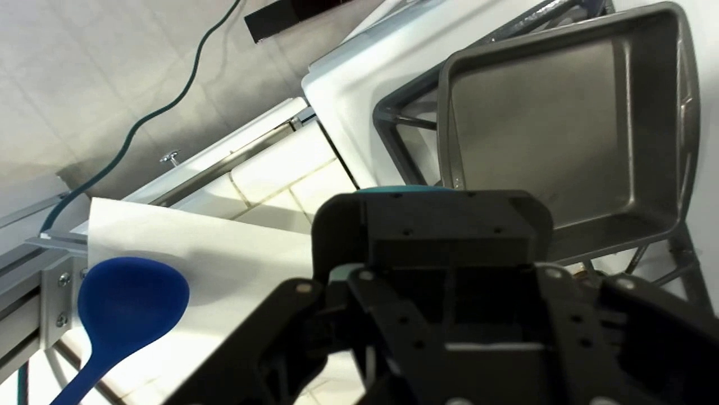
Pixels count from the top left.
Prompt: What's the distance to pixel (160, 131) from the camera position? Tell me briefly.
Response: Its depth is about 132.7 cm.

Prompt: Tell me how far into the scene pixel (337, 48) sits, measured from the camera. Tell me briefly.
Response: Approximately 49.1 cm.

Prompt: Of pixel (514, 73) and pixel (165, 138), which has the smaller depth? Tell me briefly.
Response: Pixel (514, 73), it seems.

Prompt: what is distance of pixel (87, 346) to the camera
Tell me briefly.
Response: It's roughly 44.8 cm from the lens.

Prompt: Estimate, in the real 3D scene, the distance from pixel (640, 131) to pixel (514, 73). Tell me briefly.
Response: Best guess: 14.7 cm.

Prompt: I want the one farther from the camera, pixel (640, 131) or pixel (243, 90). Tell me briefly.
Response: The more distant is pixel (243, 90).

